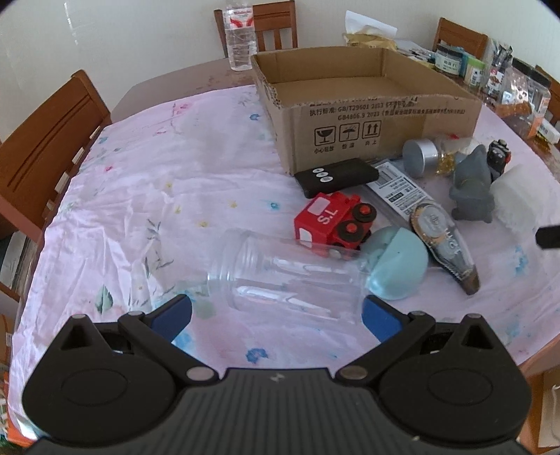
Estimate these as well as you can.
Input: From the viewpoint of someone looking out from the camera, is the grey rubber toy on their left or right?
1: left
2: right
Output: 2
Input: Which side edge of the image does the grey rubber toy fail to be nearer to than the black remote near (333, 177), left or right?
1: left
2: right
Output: 1
